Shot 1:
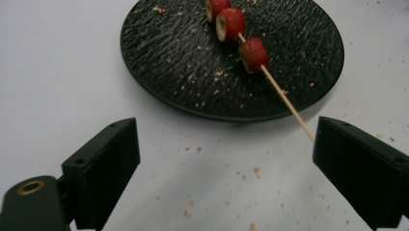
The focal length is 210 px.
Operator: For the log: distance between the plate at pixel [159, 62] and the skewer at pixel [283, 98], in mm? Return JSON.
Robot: {"answer_mm": 109}
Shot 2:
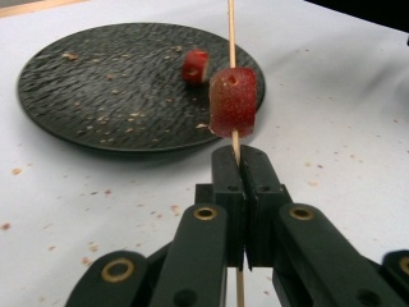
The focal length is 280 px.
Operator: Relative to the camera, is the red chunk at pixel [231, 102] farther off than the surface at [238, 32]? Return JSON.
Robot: {"answer": false}
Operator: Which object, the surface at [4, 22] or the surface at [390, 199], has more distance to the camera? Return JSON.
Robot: {"answer": "surface at [4, 22]"}
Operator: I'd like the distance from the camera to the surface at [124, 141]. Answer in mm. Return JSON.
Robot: {"answer_mm": 187}
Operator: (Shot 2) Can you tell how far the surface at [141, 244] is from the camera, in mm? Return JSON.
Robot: {"answer_mm": 159}
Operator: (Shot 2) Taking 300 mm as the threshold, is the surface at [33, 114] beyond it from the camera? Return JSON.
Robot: {"answer": false}
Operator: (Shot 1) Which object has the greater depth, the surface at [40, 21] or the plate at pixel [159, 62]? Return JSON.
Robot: {"answer": "surface at [40, 21]"}
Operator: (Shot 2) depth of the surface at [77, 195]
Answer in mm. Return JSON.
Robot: {"answer_mm": 178}
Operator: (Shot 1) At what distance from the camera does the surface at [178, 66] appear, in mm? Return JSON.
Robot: {"answer_mm": 186}
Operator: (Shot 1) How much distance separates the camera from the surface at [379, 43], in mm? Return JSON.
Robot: {"answer_mm": 228}
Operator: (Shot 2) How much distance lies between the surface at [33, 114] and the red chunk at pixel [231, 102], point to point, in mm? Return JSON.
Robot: {"answer_mm": 162}
